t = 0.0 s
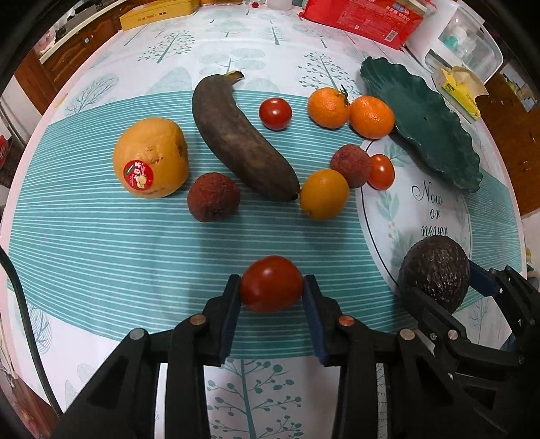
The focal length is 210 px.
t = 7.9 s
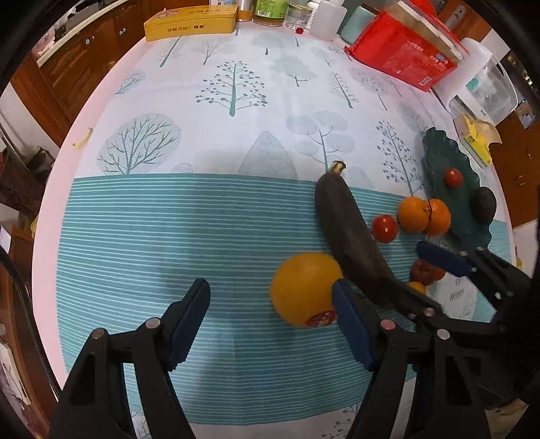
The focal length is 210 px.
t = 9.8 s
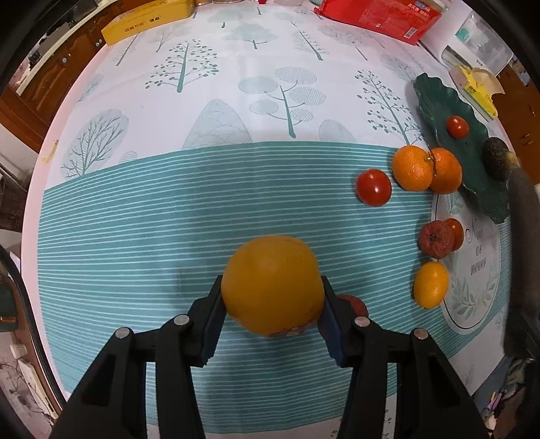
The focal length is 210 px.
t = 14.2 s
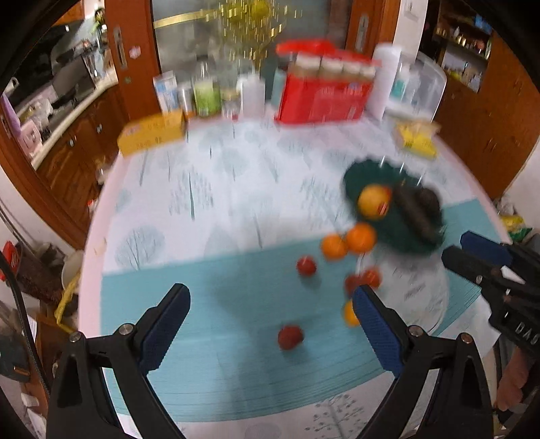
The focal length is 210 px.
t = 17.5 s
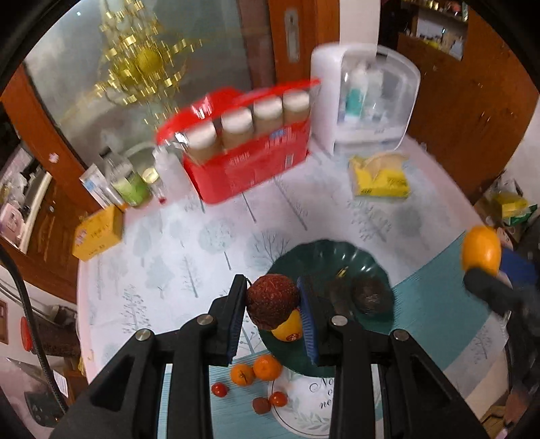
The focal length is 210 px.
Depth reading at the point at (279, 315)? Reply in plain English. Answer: It's roughly 0.105 m from the lens.
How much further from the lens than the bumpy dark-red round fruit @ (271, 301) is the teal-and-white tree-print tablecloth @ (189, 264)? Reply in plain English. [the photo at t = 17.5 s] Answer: 0.297 m, approximately.
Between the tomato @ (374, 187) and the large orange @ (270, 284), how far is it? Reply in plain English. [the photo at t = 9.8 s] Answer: Estimated: 0.098 m.
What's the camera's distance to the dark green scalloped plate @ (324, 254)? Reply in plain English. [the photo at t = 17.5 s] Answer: Roughly 0.370 m from the viewpoint.
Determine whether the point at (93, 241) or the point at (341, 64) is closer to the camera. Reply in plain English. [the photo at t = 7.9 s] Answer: The point at (93, 241), I think.
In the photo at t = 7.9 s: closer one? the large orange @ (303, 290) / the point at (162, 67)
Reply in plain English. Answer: The large orange @ (303, 290), by the look of it.
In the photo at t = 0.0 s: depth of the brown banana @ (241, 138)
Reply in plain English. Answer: It's 0.122 m away.
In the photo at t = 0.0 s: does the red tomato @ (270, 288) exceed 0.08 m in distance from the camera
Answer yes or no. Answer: Yes.
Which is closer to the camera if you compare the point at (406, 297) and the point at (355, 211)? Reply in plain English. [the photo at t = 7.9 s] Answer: The point at (406, 297) is the nearer one.
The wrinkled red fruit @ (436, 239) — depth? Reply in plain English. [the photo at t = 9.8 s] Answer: Close to 0.124 m.
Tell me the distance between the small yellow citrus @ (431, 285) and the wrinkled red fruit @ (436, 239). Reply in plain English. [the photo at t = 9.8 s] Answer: 0.037 m
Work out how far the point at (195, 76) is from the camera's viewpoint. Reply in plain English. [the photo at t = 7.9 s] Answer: About 0.209 m from the camera.
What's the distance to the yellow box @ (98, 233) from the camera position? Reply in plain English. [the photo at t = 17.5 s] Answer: Maybe 0.412 m.
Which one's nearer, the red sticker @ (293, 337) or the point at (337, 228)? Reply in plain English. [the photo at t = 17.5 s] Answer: The nearer one is the red sticker @ (293, 337).
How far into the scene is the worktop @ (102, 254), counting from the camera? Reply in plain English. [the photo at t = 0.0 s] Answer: Estimated at 0.119 m.
